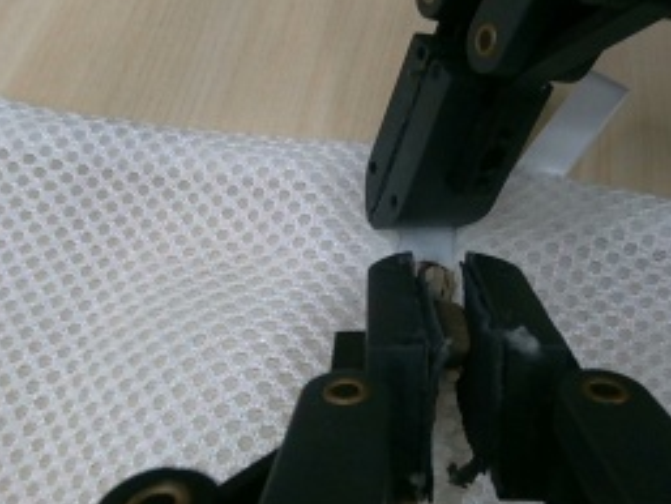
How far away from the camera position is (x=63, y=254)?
13.3cm

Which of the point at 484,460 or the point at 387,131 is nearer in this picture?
the point at 484,460

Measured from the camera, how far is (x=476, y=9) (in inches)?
3.83

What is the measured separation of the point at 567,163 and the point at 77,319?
0.374 feet

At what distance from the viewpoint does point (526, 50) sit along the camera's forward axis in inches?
3.35

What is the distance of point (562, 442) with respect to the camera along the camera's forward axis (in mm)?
62

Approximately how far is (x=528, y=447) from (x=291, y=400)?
42 millimetres

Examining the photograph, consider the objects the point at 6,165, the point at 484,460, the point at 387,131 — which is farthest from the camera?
the point at 6,165

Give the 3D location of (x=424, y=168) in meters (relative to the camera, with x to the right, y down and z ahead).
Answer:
(0.017, -0.016, 0.106)

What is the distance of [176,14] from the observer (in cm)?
16.8

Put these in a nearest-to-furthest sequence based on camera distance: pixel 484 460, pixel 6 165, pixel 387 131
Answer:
1. pixel 484 460
2. pixel 387 131
3. pixel 6 165

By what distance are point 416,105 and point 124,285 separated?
74mm

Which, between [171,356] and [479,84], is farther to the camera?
[171,356]

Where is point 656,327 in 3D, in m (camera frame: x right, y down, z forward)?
(0.066, 0.015, 0.109)

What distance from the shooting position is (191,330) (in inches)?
4.78

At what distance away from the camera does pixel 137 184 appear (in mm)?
138

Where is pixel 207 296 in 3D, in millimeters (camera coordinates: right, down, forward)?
(-27, 10, 125)

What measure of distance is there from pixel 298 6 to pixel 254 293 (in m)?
0.092

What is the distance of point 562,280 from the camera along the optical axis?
116 millimetres

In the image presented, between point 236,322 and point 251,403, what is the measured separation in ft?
0.070

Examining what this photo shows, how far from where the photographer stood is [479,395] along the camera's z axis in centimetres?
8.0

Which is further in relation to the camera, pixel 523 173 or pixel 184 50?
pixel 184 50
